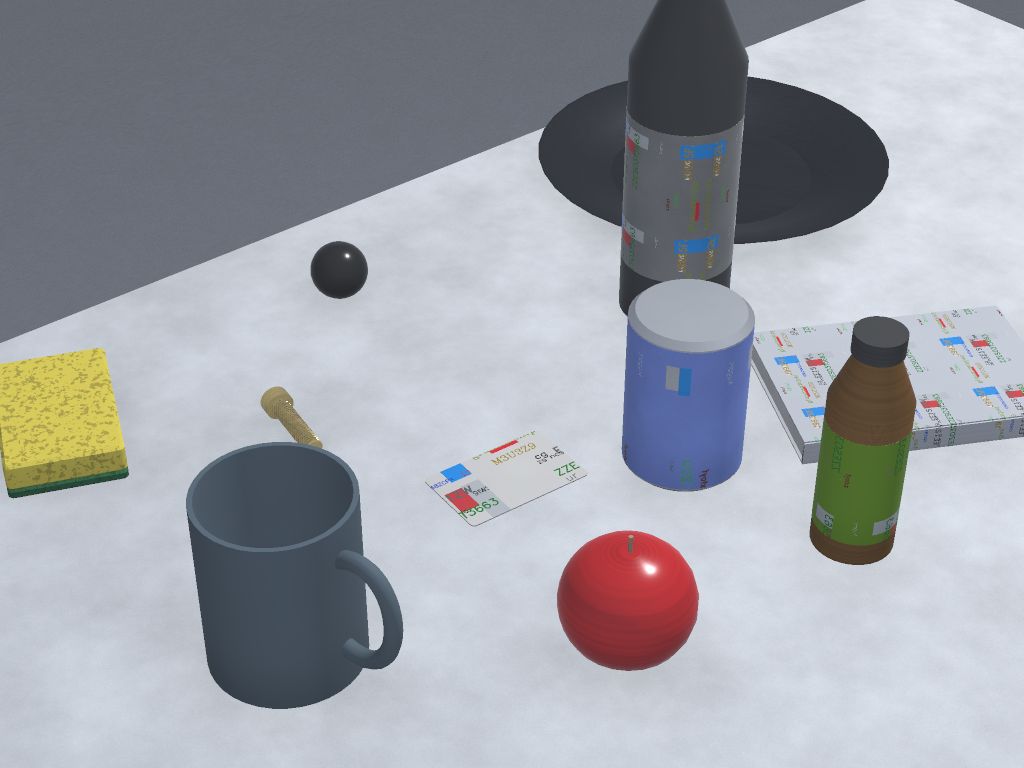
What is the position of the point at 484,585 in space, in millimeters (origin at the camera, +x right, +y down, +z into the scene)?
(-16, 114, 1036)

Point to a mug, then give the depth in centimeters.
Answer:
[292,594], 91.3 centimeters

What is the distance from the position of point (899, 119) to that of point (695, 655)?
649mm

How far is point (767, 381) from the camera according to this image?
1.184 m

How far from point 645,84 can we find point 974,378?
0.282 metres

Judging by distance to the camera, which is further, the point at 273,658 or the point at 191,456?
the point at 191,456

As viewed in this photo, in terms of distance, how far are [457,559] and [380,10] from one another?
2.572 m

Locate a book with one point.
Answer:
(941, 365)

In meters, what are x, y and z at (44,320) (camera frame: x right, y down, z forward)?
(-0.674, -0.092, 2.637)

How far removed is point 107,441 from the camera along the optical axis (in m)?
1.103

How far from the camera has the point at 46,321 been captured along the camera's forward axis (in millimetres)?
2635

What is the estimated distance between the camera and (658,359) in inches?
41.26

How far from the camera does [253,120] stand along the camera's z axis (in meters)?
3.127

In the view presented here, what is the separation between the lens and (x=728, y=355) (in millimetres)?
1045

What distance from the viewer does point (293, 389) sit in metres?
1.187

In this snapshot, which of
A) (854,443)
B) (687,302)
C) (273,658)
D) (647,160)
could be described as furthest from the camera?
(647,160)

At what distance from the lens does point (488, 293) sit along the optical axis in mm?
1278

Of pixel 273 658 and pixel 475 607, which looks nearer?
pixel 273 658

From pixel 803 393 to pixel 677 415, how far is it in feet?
0.416
